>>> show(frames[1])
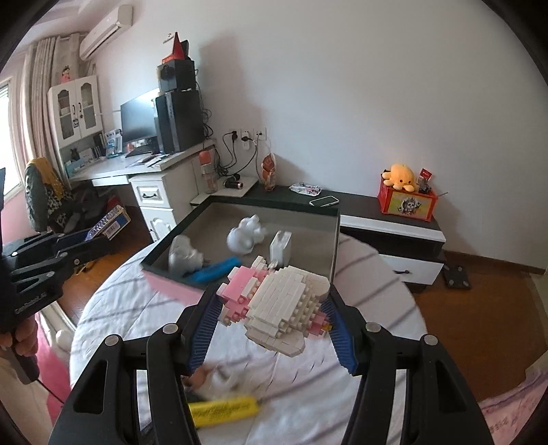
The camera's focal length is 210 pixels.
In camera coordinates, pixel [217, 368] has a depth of 209 mm.
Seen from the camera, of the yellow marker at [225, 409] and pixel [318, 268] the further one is pixel [318, 268].
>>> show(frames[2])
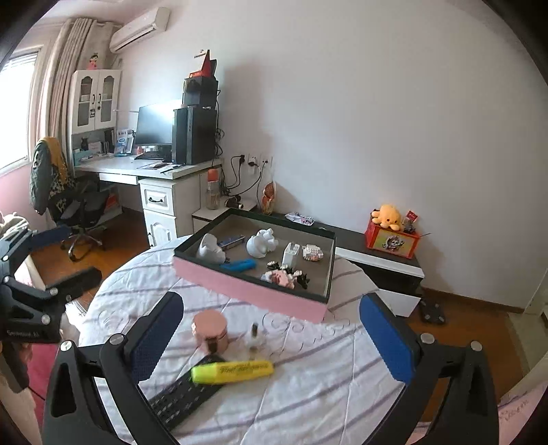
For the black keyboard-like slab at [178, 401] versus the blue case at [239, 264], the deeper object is the blue case.
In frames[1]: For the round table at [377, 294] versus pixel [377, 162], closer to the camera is the round table at [377, 294].
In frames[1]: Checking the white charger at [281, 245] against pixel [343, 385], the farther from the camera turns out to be the white charger at [281, 245].
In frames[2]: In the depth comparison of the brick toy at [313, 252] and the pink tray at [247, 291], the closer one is the pink tray.
